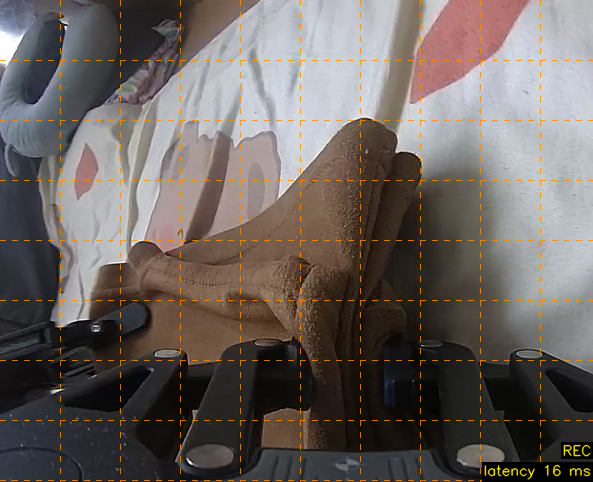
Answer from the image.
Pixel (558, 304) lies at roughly 11.5 cm from the camera.
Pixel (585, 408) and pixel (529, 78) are 11.6 cm apart.
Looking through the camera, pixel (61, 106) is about 56.3 cm away.
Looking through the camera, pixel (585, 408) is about 6.3 cm away.
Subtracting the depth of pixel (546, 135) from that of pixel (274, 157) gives 13.2 cm.
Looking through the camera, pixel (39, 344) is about 23.0 cm away.
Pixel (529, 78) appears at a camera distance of 13.5 cm.
